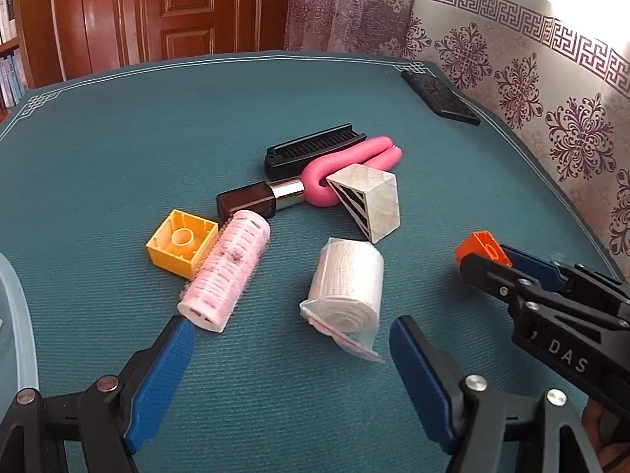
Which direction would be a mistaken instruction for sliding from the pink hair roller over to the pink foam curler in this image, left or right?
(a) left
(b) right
a
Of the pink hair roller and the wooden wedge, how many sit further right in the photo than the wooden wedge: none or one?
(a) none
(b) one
a
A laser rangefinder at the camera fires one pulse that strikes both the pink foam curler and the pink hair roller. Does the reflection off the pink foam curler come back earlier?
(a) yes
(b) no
b
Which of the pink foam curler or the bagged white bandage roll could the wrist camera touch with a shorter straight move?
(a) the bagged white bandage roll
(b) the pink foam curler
a
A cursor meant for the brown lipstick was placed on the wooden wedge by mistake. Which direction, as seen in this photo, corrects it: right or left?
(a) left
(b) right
a
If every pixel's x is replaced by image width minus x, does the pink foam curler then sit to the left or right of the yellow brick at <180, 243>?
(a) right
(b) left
b
